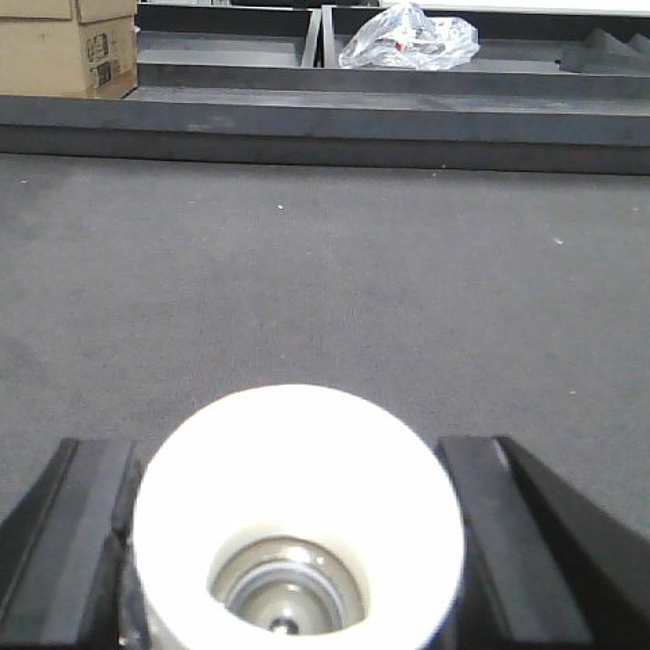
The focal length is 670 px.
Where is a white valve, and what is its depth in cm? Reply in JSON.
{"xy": [298, 501], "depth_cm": 11.1}
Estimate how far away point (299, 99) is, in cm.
104.0
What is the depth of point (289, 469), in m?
0.112
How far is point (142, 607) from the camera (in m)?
0.087
